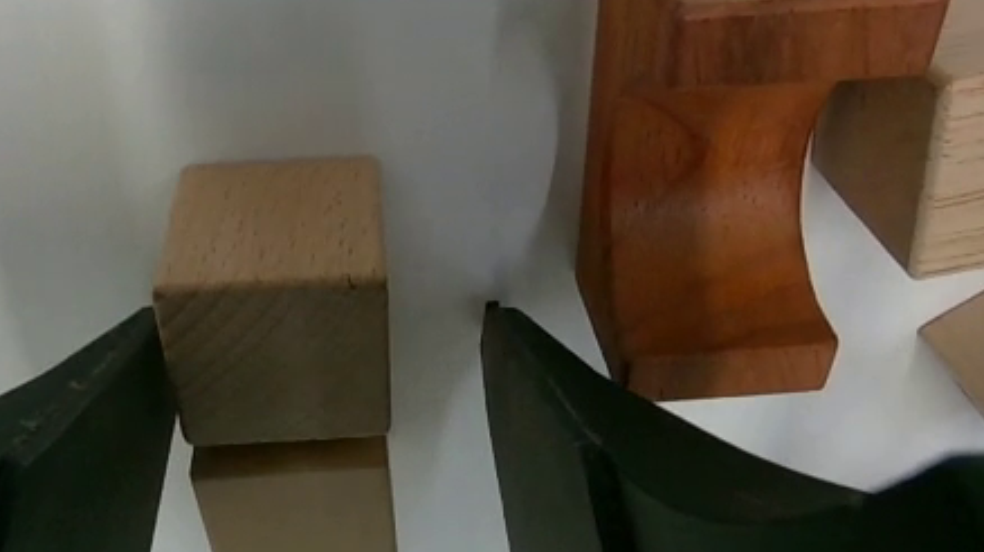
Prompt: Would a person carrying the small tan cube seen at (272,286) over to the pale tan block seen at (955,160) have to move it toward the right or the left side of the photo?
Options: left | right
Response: right

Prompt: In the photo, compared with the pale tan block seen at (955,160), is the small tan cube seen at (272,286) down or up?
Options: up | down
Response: down

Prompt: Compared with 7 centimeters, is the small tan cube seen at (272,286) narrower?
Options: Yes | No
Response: Yes

